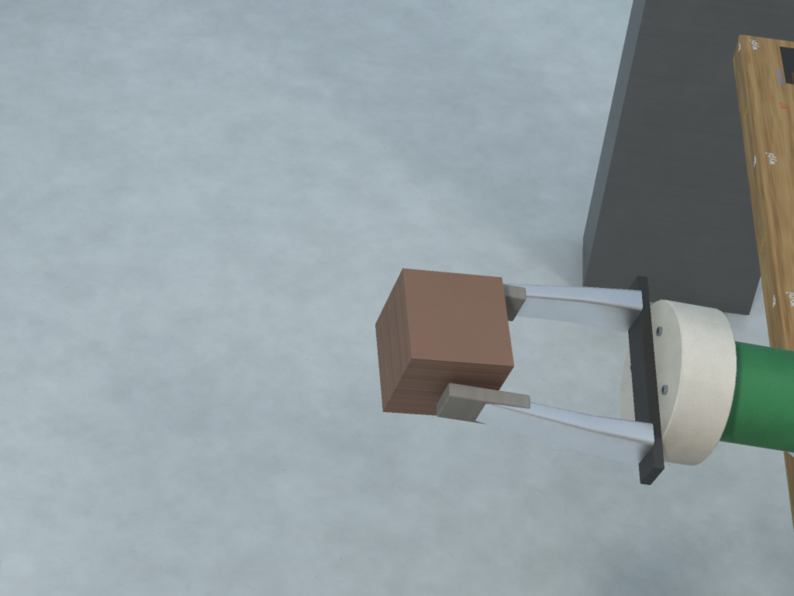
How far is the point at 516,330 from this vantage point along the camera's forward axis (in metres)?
2.454

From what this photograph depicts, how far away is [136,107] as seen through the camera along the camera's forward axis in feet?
9.209

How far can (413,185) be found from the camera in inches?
106.80

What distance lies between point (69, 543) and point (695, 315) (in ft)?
4.416

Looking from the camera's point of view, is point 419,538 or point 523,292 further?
point 419,538

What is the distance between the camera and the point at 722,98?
7.600ft

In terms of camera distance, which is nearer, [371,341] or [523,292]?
[523,292]

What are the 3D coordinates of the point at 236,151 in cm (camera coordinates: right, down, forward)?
(-25.4, -23.2, 273.6)

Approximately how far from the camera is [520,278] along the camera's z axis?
8.367 ft

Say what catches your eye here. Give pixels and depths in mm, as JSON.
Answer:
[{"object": "cube", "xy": [441, 338], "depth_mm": 807}]

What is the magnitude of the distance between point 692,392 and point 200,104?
2096 mm

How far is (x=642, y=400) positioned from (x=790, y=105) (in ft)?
2.356

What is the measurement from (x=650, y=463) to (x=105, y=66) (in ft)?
7.252

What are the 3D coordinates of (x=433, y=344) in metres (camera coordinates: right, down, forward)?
(0.017, 0.022, 0.804)

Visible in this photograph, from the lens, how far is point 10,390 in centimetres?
224.4

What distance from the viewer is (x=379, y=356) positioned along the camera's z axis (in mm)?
851

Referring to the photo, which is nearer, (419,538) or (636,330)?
(636,330)

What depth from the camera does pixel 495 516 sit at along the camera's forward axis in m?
2.156
